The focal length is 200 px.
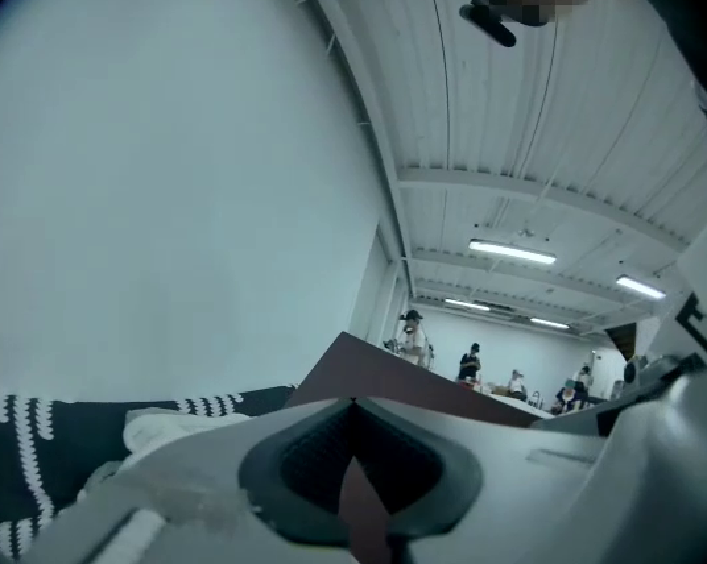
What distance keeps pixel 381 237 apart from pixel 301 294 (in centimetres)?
222.7

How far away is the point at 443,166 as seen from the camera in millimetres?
1878

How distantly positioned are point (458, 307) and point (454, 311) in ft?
0.499

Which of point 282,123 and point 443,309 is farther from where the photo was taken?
point 443,309

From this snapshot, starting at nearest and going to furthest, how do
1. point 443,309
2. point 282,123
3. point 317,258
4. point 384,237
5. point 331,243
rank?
point 282,123 → point 317,258 → point 331,243 → point 384,237 → point 443,309

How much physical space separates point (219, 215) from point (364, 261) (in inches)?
61.32

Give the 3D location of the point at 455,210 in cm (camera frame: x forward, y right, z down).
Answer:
(239.5, 131.3, -93.7)

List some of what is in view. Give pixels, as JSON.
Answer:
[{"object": "cover", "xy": [421, 381]}]

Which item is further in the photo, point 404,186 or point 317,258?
point 404,186

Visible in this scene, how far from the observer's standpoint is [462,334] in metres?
4.710

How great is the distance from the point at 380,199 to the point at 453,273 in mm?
2780

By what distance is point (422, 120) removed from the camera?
146.4 centimetres

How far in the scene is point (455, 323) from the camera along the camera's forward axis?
15.916ft

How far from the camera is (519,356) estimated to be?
158.93 inches

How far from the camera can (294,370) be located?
1.149 metres

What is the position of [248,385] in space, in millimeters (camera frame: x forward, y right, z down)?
(798, -491, 482)

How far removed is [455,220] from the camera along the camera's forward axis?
260.3 centimetres

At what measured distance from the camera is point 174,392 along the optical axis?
1.555 ft
